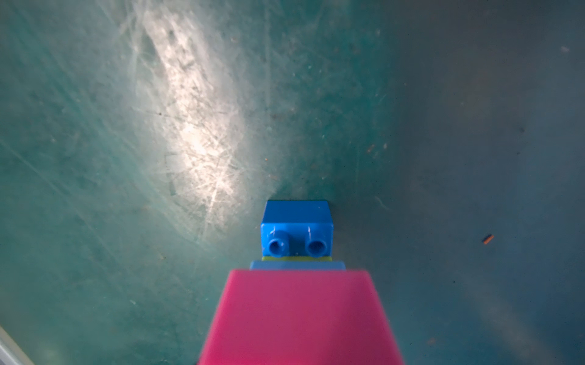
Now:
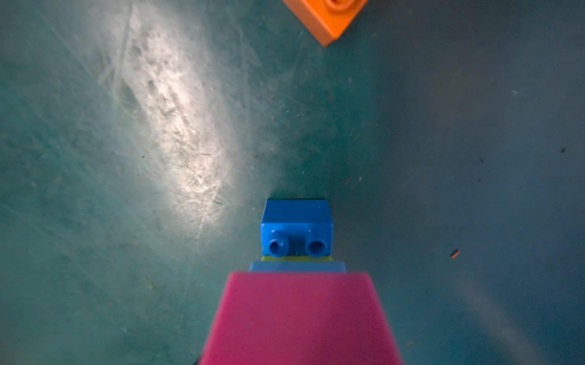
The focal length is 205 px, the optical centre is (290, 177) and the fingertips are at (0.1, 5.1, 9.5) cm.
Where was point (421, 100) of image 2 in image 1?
[455, 57]
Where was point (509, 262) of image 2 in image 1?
[551, 253]
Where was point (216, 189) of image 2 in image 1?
[231, 152]
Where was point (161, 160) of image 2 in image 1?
[178, 118]
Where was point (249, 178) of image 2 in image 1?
[266, 141]
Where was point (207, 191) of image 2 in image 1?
[222, 153]
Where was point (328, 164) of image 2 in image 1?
[351, 128]
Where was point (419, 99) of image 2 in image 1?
[454, 56]
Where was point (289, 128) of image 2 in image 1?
[311, 85]
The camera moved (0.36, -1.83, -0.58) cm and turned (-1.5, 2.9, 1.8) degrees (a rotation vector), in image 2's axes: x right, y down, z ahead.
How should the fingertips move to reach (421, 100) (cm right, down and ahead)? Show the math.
In image 1: (455, 57)
Lens distortion: small
Without the rotation = (455, 57) rotated by (1.5, -2.9, -1.8) degrees = (437, 50)
Parallax in y = 50 - 100 = -50 px
Pixels from centre = 50 - 177 = -127 px
Depth = (focal length × move down - pixels from centre × move ahead) / parallax = (205 × (-1.83) - (-127) × (-0.58)) / (-50) = (-375.15 - 73.66) / (-50) = -448.81 / (-50) = 9.0 cm
Right of the camera ≈ 5.7 cm
Down from the camera ≈ -3.1 cm
From the fingertips = (right, down, depth) - fingertips = (5.7, -3.1, 9.0) - (0.1, 5.1, 9.5) = (5.6, -8.2, -0.5) cm
Would the fingertips close on that exact spot? no
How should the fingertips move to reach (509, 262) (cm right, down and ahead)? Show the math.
In image 1: (551, 253)
Lens distortion: small
Without the rotation = (551, 253) rotated by (1.5, -2.9, -1.8) degrees = (525, 235)
Parallax in y = 235 - 262 = -27 px
Pixels from centre = 235 - 177 = 58 px
Depth = (focal length × move down - pixels from centre × move ahead) / parallax = (205 × (-1.83) - 58 × (-0.58)) / (-27) = (-375.15 - (-33.64)) / (-27) = -341.51 / (-27) = 12.6 cm
Right of the camera ≈ 13.5 cm
Down from the camera ≈ 4.9 cm
From the fingertips = (right, down, depth) - fingertips = (13.5, 4.9, 12.6) - (0.1, 5.1, 9.5) = (13.4, -0.2, 3.1) cm
Would the fingertips close on that exact spot? no
